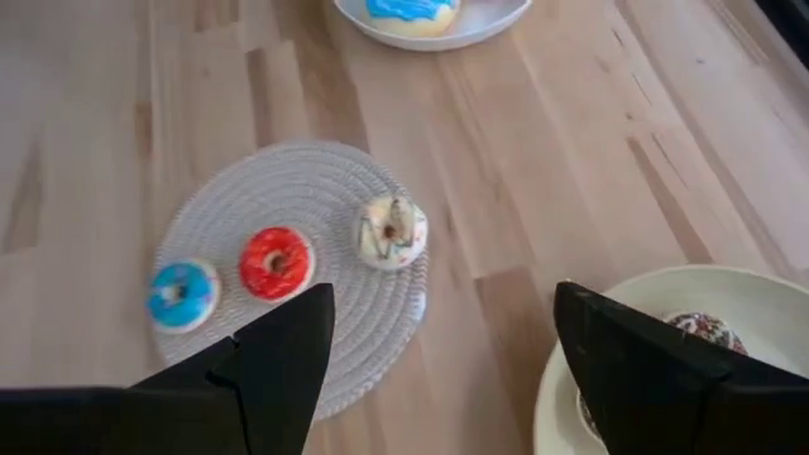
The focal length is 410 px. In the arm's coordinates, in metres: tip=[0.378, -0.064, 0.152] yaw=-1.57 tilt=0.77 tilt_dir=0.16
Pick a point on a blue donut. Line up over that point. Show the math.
Blue donut: pixel (183, 297)
Where the gripper would land: (467, 357)
Gap right in the picture ~ -0.177 m
Gap up in the picture ~ 0.035 m
Picture right, in the arm's axes = (cos(yaw), sin(yaw)) = (cos(-1.57), sin(-1.57)) = (0.001, -1.000)
Picture up, in the arm's axes = (-sin(yaw), cos(yaw)) = (1.000, 0.001)
Move = gap right * picture right + gap up * picture up = -0.177 * (0.001, -1.000) + 0.035 * (1.000, 0.001) = (0.035, 0.177) m
Target = tip + move = (0.378, -0.064) + (0.035, 0.177) = (0.413, 0.113) m
Length of the move = sqrt(0.035**2 + 0.177**2) = 0.180 m
Lined up before the move (within 0.02 m)? 0.180 >= 0.02, so no
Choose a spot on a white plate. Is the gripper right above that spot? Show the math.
White plate: pixel (756, 302)
Where the gripper would land: (467, 357)
Gap right in the picture ~ 0.156 m
Gap up in the picture ~ 0.024 m
Picture right, in the arm's axes = (cos(yaw), sin(yaw)) = (cos(-1.57), sin(-1.57)) = (0.001, -1.000)
Picture up, in the arm's axes = (-sin(yaw), cos(yaw)) = (1.000, 0.001)
Move = gap right * picture right + gap up * picture up = 0.156 * (0.001, -1.000) + 0.024 * (1.000, 0.001) = (0.024, -0.156) m
Target = tip + move = (0.378, -0.064) + (0.024, -0.156) = (0.402, -0.220) m
Length of the move = sqrt(0.024**2 + (-0.156)**2) = 0.158 m
Lined up (within 0.02 m)? 0.158 >= 0.02, so no
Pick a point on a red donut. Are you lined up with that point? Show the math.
Red donut: pixel (276, 264)
Where the gripper would land: (467, 357)
Gap right in the picture ~ -0.116 m
Gap up in the picture ~ 0.054 m
Picture right, in the arm's axes = (cos(yaw), sin(yaw)) = (cos(-1.57), sin(-1.57)) = (0.001, -1.000)
Picture up, in the arm's axes = (-sin(yaw), cos(yaw)) = (1.000, 0.001)
Move = gap right * picture right + gap up * picture up = -0.116 * (0.001, -1.000) + 0.054 * (1.000, 0.001) = (0.054, 0.116) m
Target = tip + move = (0.378, -0.064) + (0.054, 0.116) = (0.432, 0.052) m
Length of the move = sqrt(0.054**2 + 0.116**2) = 0.128 m
Lined up (within 0.02 m)? 0.128 >= 0.02, so no
